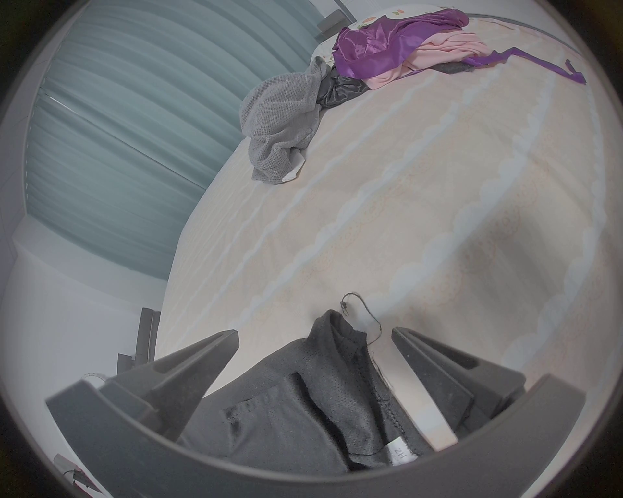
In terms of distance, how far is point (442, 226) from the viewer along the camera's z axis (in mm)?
91

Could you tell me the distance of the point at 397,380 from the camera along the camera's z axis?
0.247ft

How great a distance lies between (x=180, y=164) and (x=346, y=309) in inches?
64.07

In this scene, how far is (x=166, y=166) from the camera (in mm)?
1026

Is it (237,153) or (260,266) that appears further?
(237,153)

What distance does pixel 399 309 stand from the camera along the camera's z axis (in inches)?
3.61

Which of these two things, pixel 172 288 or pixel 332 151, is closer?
pixel 332 151

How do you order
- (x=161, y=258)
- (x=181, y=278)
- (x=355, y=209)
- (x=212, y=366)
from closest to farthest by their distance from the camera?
(x=212, y=366), (x=355, y=209), (x=181, y=278), (x=161, y=258)

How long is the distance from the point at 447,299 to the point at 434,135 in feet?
0.46

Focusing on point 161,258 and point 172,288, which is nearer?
point 172,288

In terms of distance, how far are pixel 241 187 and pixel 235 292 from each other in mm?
288

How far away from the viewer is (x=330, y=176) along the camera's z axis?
180mm

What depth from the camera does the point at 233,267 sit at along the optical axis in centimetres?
25.1

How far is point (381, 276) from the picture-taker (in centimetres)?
10.7

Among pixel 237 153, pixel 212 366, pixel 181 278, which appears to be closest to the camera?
pixel 212 366

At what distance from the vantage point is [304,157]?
0.784 ft

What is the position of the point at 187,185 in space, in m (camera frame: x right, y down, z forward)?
(-1.085, -0.560, 1.208)

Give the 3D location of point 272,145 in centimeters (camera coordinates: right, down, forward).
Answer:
(-5.4, -14.6, 20.9)

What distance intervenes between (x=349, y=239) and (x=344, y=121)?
0.657 ft

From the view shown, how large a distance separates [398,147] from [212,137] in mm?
1447

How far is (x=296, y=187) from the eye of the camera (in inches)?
8.54

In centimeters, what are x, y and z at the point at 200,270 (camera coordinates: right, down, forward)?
(-28.0, 5.3, 37.6)

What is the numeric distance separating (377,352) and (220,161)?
155.5cm
